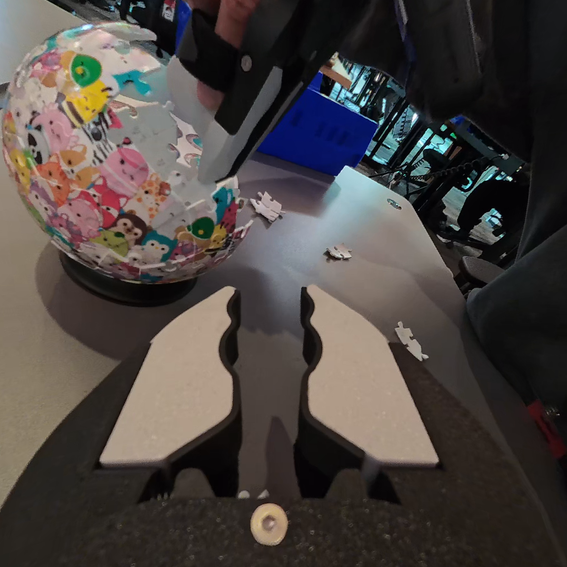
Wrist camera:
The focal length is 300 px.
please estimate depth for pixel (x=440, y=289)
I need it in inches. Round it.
~18in
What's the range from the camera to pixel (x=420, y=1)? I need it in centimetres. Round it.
~15cm
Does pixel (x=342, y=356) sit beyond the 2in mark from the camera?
yes
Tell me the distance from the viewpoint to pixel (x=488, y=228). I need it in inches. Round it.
~147in
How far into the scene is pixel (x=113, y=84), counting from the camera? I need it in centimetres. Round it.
~12cm
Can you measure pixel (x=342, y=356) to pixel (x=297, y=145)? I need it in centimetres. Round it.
~47cm
